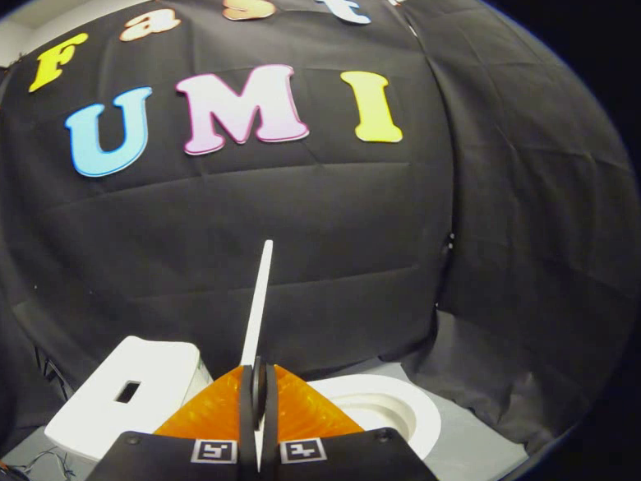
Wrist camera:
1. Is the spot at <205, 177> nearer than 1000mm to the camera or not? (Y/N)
Y.
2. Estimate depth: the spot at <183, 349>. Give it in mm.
406mm.
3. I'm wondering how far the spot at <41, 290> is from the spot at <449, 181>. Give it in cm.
152.7cm.
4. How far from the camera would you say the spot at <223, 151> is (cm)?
65.3cm.
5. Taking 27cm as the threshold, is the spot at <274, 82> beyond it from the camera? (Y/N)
Y.
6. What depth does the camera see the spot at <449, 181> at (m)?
0.857m.
